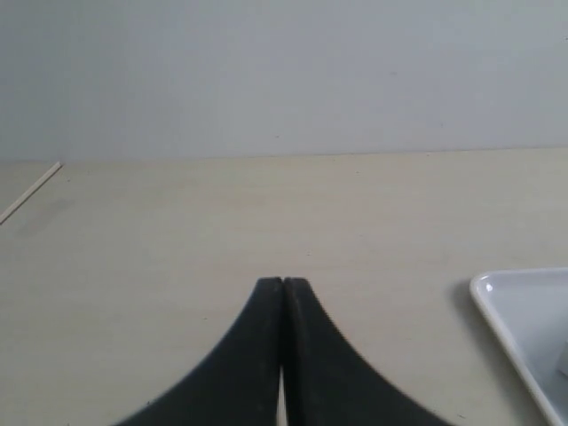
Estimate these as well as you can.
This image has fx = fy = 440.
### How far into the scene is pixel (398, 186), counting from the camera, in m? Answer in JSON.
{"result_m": 0.577}

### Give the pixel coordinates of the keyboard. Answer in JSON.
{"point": null}

